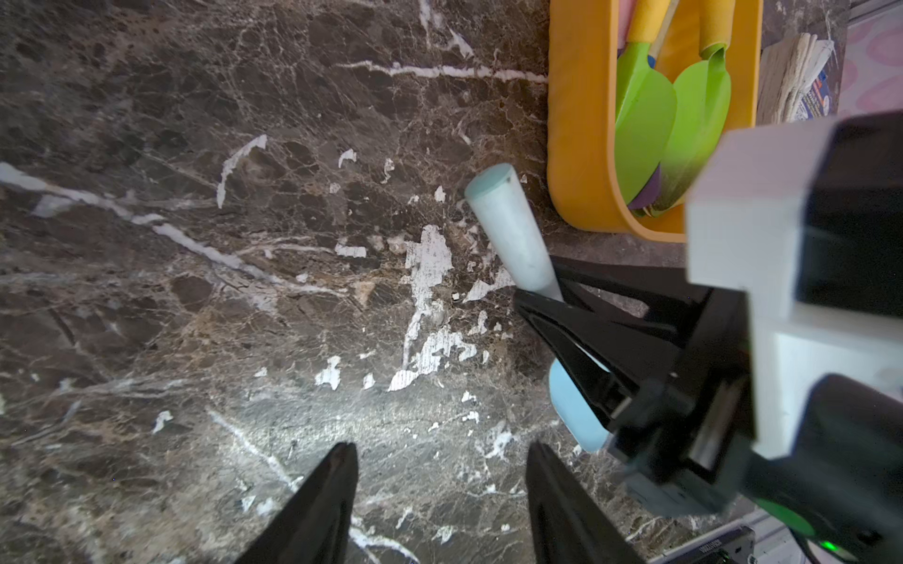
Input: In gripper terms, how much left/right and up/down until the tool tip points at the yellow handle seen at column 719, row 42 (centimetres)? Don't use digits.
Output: right twenty centimetres, then up thirteen centimetres
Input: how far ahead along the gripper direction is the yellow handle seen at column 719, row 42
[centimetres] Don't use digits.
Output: twenty-one centimetres
